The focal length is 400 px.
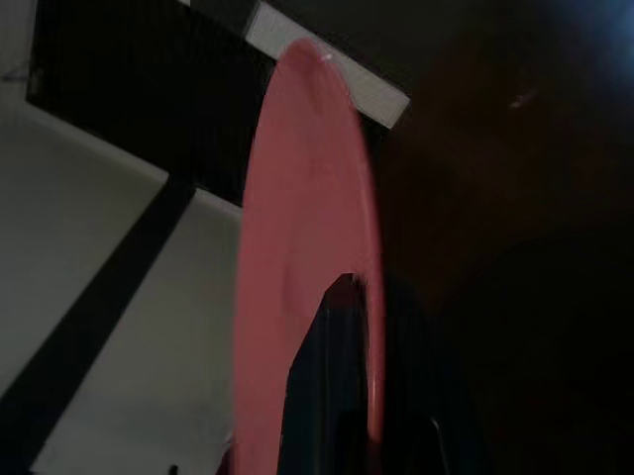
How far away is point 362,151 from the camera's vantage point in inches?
3.31

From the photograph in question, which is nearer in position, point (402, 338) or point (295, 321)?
point (402, 338)

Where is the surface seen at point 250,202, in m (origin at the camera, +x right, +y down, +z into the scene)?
(-0.037, -0.016, 0.215)

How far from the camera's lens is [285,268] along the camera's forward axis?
7.64 inches

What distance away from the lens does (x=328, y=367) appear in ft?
0.238

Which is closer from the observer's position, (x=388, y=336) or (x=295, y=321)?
(x=388, y=336)

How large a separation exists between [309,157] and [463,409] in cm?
11.3

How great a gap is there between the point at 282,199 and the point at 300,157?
0.098 feet

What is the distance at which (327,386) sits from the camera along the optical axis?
70 mm

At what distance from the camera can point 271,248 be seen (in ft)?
0.670

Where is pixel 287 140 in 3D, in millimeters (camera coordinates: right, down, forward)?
(-13, -40, 172)

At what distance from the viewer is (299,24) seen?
105.4 centimetres

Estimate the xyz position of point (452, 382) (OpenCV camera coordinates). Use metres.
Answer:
(0.024, 0.027, 0.071)

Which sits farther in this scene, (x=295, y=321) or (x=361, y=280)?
(x=295, y=321)

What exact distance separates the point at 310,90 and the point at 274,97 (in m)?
0.038

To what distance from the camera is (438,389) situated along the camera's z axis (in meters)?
0.069

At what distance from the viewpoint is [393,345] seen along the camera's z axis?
0.076 metres

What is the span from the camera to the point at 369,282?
0.248 ft
